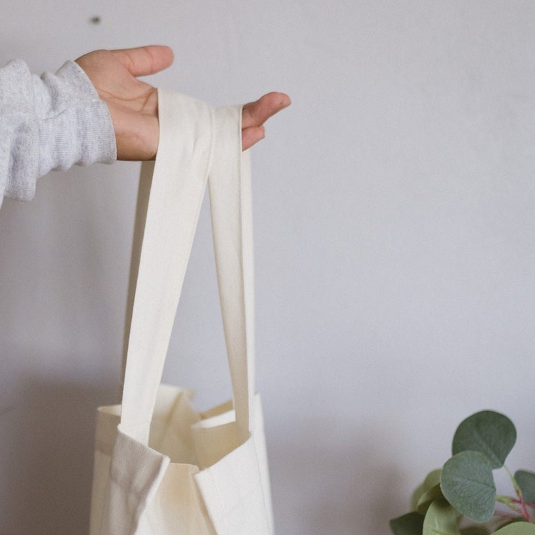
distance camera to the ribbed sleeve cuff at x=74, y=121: 35.9 inches
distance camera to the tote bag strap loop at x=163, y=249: 39.2 inches
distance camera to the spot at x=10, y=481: 50.3 inches
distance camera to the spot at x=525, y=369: 50.5 inches
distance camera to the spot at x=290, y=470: 50.7 inches
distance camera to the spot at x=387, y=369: 50.3 inches
